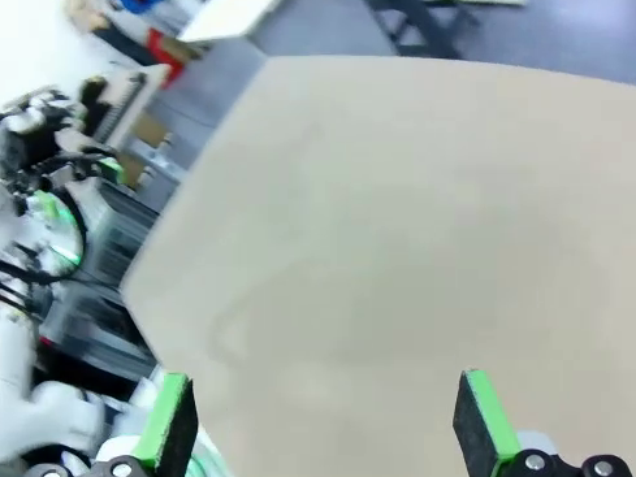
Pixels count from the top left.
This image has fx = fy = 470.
<question>Pick the farther one: the spot at pixel (x=556, y=98) or the spot at pixel (x=604, y=57).</question>
<answer>The spot at pixel (x=604, y=57).</answer>
<question>I need to know if the spot at pixel (x=325, y=395) is closer than 30 inches to the camera. (Y/N)</question>
<answer>Y.</answer>
<question>Find the real distance, not the image one, between the spot at pixel (x=556, y=98) and the spot at pixel (x=604, y=57). Use inches.</question>
<answer>51.2 inches.</answer>
